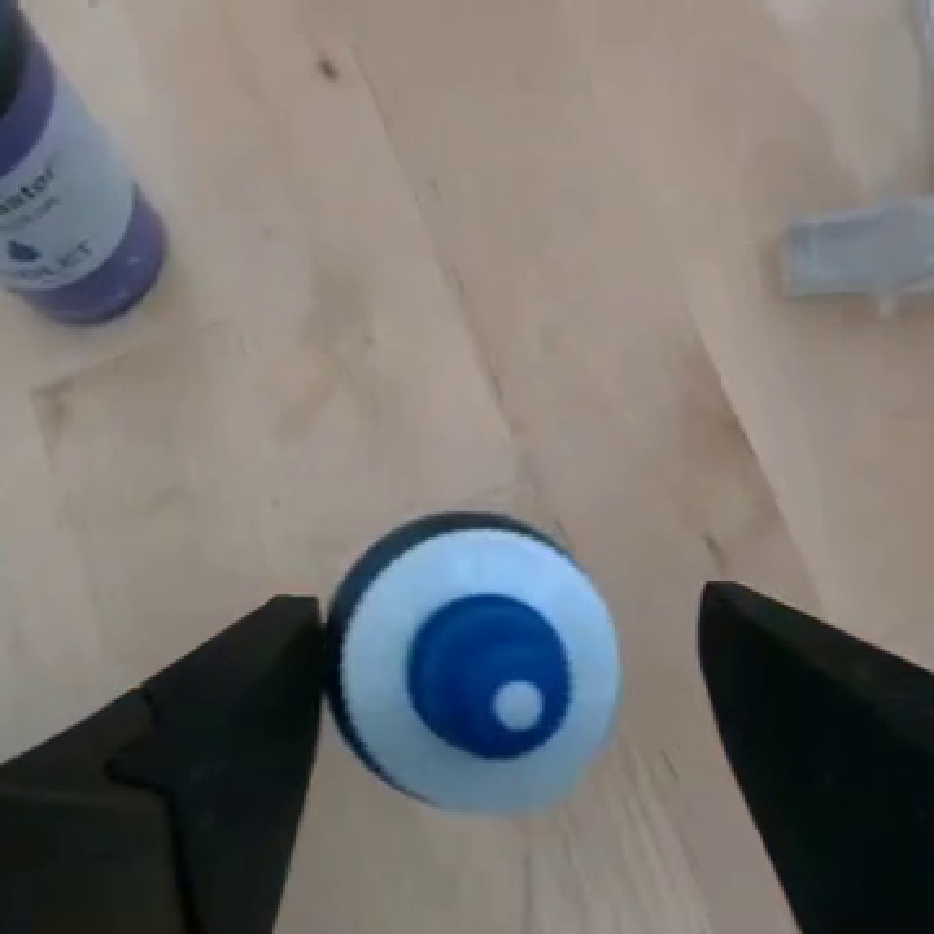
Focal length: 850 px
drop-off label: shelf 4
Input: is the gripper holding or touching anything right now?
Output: its left finger looks to be right up against the round white and blue thing, but the right finger isn't touching it.
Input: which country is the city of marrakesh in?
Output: marrakesh is in morocco.
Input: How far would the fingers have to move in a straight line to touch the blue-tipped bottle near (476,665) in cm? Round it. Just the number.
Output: 3
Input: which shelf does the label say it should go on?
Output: shelf 4
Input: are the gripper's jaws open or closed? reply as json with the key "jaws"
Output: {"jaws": "open"}
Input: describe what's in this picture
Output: a top-down view of a pale wooden surface with a round white and blue item between two black gripper fingers, a purple bottle at the upper left and a greyish clear plastic piece at the right.
